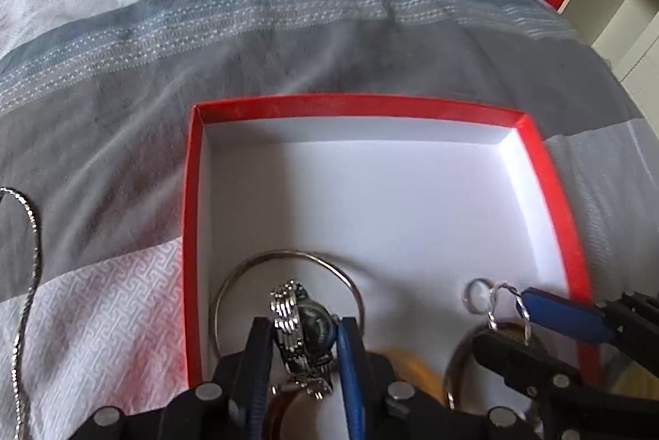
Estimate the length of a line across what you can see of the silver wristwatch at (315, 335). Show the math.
Real size ≈ 2.1 cm
Edges: (278, 348), (336, 329)
Apparent size = √((336 − 278)² + (348 − 329)²) = 61 px
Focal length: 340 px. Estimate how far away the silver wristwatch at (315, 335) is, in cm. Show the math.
Depth = focal length × real size ÷ apparent size = 340 × 2.1 ÷ 61 = 11.7 cm
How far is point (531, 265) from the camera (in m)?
0.181
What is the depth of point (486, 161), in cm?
20.2
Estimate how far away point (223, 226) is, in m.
0.168
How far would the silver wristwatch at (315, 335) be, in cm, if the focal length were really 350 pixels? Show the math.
Depth = focal length × real size ÷ apparent size = 350 × 2.1 ÷ 61 = 12.0 cm
